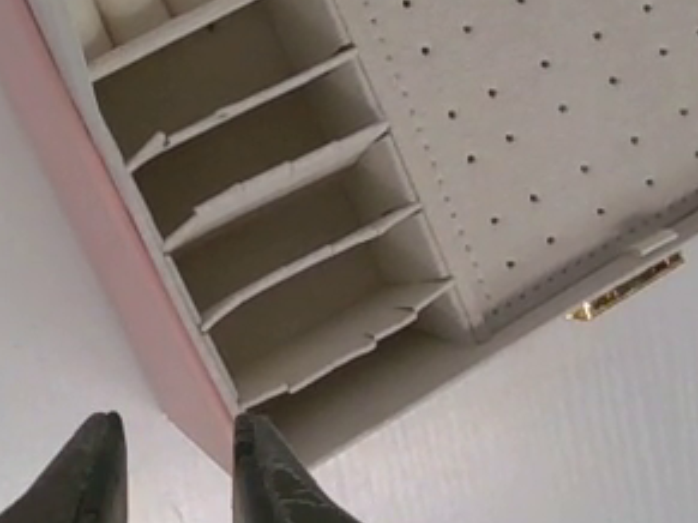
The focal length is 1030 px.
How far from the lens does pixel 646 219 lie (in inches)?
11.02

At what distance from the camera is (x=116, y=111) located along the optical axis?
22.4 centimetres

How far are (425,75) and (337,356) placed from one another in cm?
6.9

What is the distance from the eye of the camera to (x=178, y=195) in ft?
0.767

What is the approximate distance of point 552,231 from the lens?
26.8 cm

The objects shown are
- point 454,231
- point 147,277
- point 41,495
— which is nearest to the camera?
point 41,495

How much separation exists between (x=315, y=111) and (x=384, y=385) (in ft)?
0.221

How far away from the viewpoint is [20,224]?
0.285m

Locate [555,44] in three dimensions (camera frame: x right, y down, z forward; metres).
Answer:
(0.049, -0.052, 0.264)

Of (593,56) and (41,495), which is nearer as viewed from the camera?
(41,495)

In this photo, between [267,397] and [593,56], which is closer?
[267,397]

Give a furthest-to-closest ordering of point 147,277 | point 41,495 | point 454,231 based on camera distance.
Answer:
point 454,231, point 147,277, point 41,495

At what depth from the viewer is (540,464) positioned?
369 mm

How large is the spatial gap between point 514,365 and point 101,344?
5.61 inches

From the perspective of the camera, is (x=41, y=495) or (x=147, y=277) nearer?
(x=41, y=495)

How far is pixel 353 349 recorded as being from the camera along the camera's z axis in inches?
9.69

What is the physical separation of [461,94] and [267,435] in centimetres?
14.0

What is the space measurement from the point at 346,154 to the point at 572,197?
0.201 ft

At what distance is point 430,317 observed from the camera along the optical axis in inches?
10.30

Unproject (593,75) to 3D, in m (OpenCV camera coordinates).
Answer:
(0.059, -0.046, 0.269)

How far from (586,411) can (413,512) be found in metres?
0.073

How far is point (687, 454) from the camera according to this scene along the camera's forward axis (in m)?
0.397

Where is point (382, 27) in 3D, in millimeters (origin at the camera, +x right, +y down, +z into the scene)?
(7, -53, 243)
